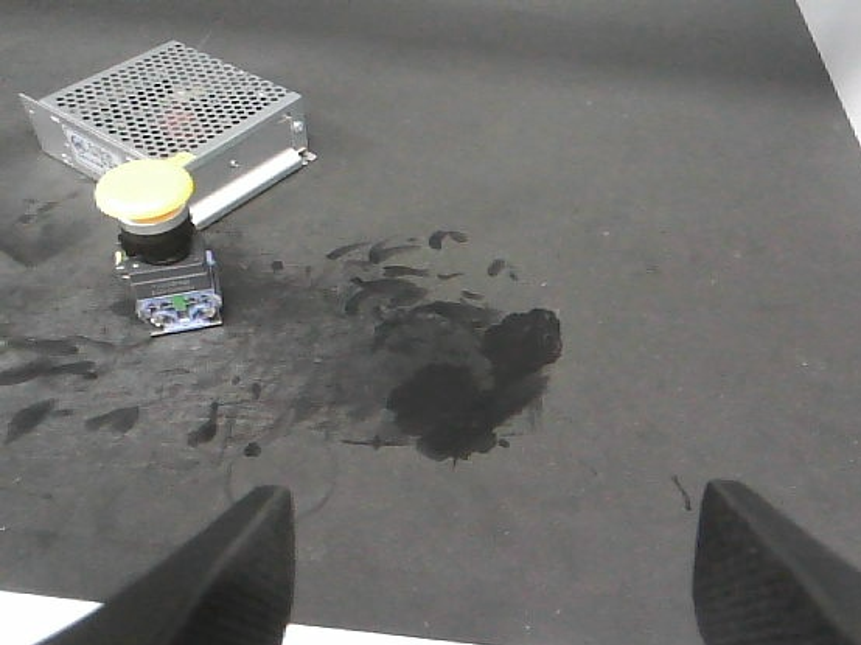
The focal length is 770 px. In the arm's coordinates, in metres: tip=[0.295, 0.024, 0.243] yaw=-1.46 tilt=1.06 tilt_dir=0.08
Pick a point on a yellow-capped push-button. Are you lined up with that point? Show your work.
Yellow-capped push-button: at (146, 190)
Spot straight below the gripper: below the picture
Gap right in the picture: about -0.139 m
Gap up in the picture: about 0.204 m
Picture right, in the arm's axes = (cos(yaw), sin(yaw)) = (cos(-1.46), sin(-1.46)) = (0.111, -0.994)
Picture up, in the arm's axes = (-sin(yaw), cos(yaw)) = (0.994, 0.111)
Move = gap right * picture right + gap up * picture up = -0.139 * (0.111, -0.994) + 0.204 * (0.994, 0.111) = (0.187, 0.161) m
Goal = tip + move = (0.295, 0.024) + (0.187, 0.161) = (0.482, 0.185) m
Distance to move = sqrt(0.187^2 + 0.161^2) = 0.247 m
Lined up (within 0.02 m)? 0.247 >= 0.02, so no
